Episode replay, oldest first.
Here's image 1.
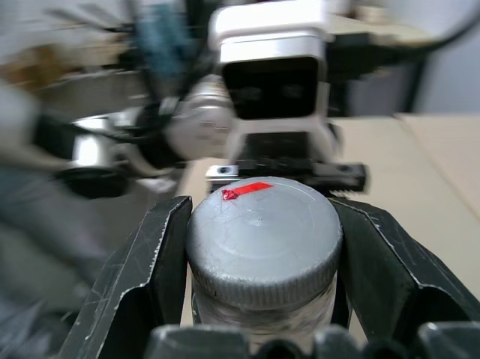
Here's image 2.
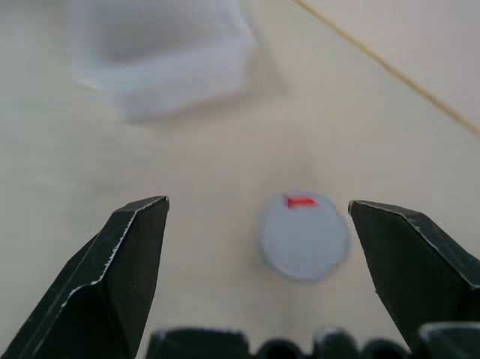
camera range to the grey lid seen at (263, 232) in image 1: 0.09 m
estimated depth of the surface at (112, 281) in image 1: 0.06 m
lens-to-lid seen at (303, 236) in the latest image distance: 0.16 m
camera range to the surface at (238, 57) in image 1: 0.11 m
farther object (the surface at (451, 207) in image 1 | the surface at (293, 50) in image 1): The surface at (451, 207) in image 1
